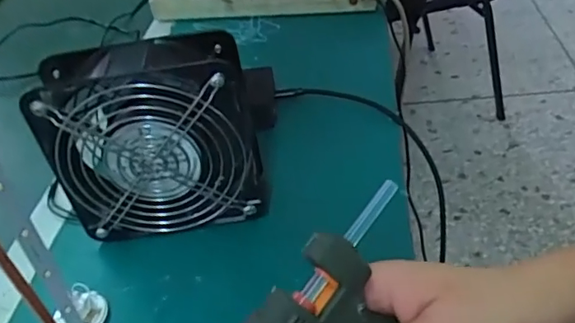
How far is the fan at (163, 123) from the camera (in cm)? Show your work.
Opposite edges: (19, 107), (276, 107)
Actual size ≈ 19.6 cm
Apparent size = 276 - 19 = 257 px
Focal length ≈ 540 px
Distance from the camera = focal length · actual size / apparent size = 540 · 19.6 / 257 = 41.2 cm
